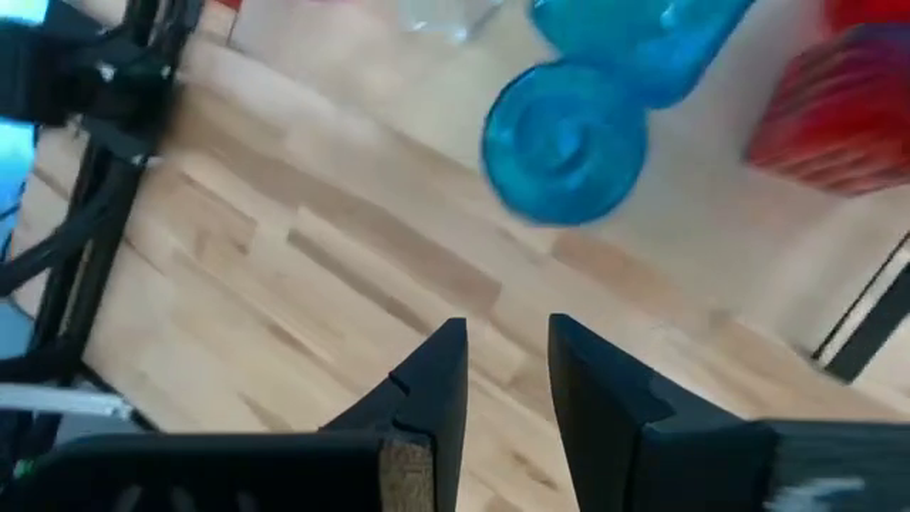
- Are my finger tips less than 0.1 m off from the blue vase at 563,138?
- yes
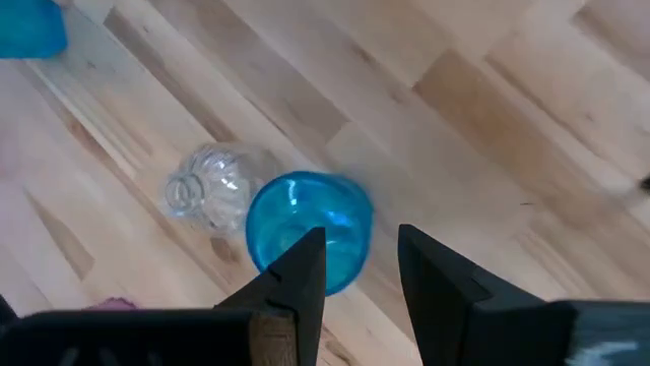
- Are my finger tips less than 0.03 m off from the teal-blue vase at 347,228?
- no
